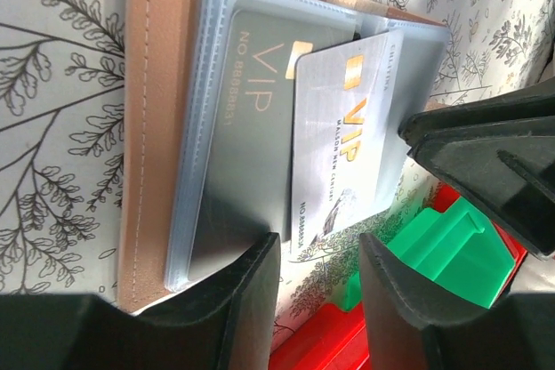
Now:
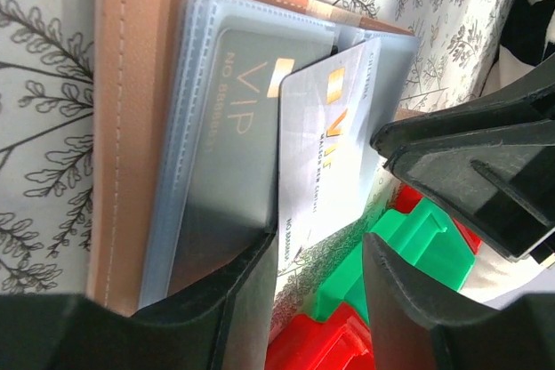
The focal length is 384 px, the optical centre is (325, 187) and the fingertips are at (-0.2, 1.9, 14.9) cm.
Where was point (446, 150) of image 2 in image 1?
[471, 139]
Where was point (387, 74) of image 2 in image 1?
[412, 65]
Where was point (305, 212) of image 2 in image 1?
[320, 199]
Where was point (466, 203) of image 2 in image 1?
[493, 195]
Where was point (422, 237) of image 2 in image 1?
[456, 236]
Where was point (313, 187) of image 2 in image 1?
[329, 174]
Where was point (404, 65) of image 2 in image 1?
[433, 56]
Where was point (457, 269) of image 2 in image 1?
[494, 271]
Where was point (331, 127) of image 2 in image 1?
[349, 114]
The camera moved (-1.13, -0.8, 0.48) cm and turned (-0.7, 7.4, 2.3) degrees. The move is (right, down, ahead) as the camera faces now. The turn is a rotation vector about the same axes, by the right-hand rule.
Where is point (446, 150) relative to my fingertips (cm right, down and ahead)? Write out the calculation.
Same point in image 1: (471, 139)
Lens distortion: small
With the camera's turn undone = (471, 139) rotated by (0.7, -7.4, -2.3) degrees = (415, 132)
Disparity in x = 415 - 446 = -31 px
Pixels from centre = 415 - 325 = 90 px
Depth = (focal length * move right - pixels from centre * move ahead) / disparity = (384 * (-1.13) - 90 * 0.48) / (-31) = (-433.92 - 43.2) / (-31) = -477.12 / (-31) = 15.4 cm
Right of the camera = (x - centre x) * depth / focal length = (446 - 325) * 15.4 / 384 = 4.9 cm
Down from the camera = (y - centre y) * depth / focal length = (150 - 187) * 15.4 / 384 = -1.5 cm
Offset = (right, down, depth) - fingertips = (4.9, -1.5, 15.4) - (-0.2, 1.9, 14.9) = (5.1, -3.4, 0.5) cm
Between the fingers? no
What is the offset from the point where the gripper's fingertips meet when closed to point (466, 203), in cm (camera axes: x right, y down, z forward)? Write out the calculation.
Same point in image 1: (493, 195)
Lens distortion: small
With the camera's turn undone = (493, 195) rotated by (0.7, -7.4, -2.3) degrees = (437, 185)
Disparity in x = 437 - 466 = -29 px
Pixels from centre = 437 - 325 = 112 px
Depth = (focal length * move right - pixels from centre * move ahead) / disparity = (384 * (-1.13) - 112 * 0.48) / (-29) = (-433.92 - 53.76) / (-29) = -487.68 / (-29) = 16.8 cm
Right of the camera = (x - centre x) * depth / focal length = (466 - 325) * 16.8 / 384 = 6.2 cm
Down from the camera = (y - centre y) * depth / focal length = (203 - 187) * 16.8 / 384 = 0.7 cm
Offset = (right, down, depth) - fingertips = (6.2, 0.7, 16.8) - (-0.2, 1.9, 14.9) = (6.4, -1.2, 1.9) cm
Between the fingers? no
